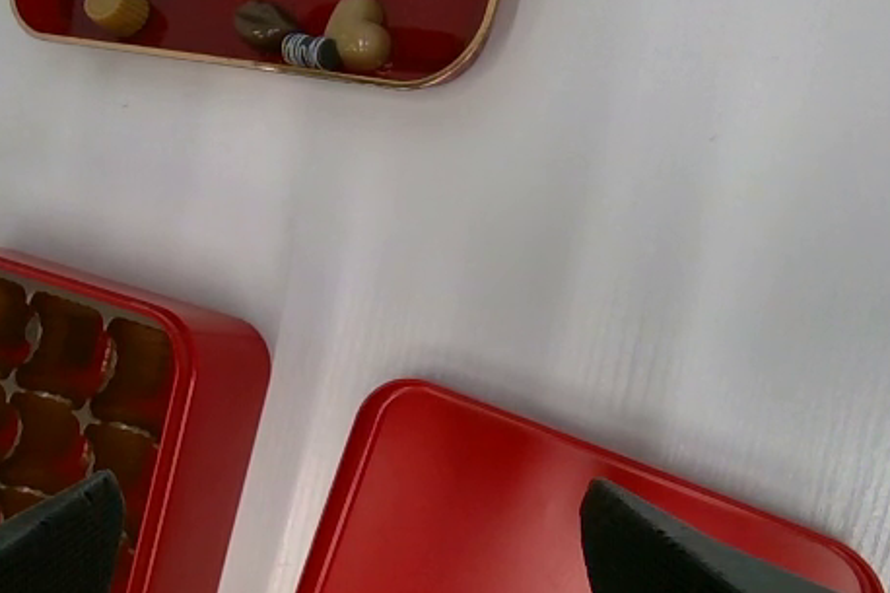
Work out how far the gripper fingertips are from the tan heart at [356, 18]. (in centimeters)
From the end effector fingertips to the tan heart at [356, 18] it is 21.6 cm.

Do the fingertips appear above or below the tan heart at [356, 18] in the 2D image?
The fingertips appear below the tan heart at [356, 18] in the 2D image.

